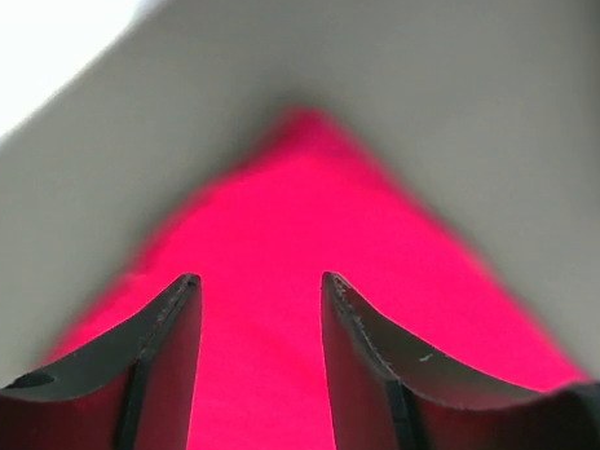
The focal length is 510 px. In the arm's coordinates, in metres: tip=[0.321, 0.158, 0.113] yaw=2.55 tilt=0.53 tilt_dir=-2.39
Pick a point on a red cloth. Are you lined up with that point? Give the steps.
Red cloth: pixel (310, 207)
Where the gripper would land: (233, 185)
Error right in the picture ~ 0.039 m
Error up in the picture ~ -0.013 m
Picture right, in the arm's axes = (cos(yaw), sin(yaw)) = (cos(2.55), sin(2.55)) = (-0.830, 0.558)
Picture up, in the arm's axes = (-sin(yaw), cos(yaw)) = (-0.558, -0.830)
Move = error right * picture right + error up * picture up = 0.039 * (-0.830, 0.558) + (-0.013) * (-0.558, -0.830) = (-0.025, 0.033) m
Goal = tip + move = (0.321, 0.158) + (-0.025, 0.033) = (0.296, 0.191) m
Length of the move = sqrt((-0.025)**2 + 0.033**2) = 0.041 m
Lined up (within 0.02 m)? 0.041 >= 0.02, so no
